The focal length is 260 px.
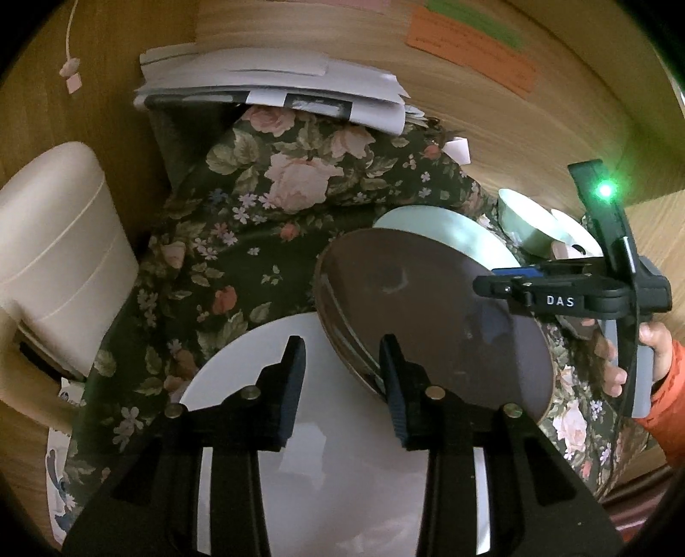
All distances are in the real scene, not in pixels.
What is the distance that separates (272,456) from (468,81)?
43.4 cm

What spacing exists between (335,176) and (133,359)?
0.631 ft

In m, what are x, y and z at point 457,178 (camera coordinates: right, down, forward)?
(0.128, -0.109, 0.260)

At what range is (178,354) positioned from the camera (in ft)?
0.47

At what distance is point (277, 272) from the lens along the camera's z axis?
0.20 meters

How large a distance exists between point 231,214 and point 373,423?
0.19m

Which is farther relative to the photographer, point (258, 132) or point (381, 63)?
point (381, 63)

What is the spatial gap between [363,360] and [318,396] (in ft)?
0.15

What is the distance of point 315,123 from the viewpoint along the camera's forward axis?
173 mm

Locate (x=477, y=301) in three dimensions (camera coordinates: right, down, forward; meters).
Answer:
(0.117, 0.022, 0.206)

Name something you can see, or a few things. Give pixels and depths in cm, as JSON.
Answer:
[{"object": "white round plate", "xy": [239, 359], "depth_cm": 13.3}]

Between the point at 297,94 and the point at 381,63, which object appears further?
the point at 381,63

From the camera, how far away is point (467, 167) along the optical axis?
0.35 meters

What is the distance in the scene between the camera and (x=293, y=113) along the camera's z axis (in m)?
0.16

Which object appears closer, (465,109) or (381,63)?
(381,63)

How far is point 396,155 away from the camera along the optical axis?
208 millimetres

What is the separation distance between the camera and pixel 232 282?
0.19 metres

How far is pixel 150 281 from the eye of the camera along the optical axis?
12.3 centimetres
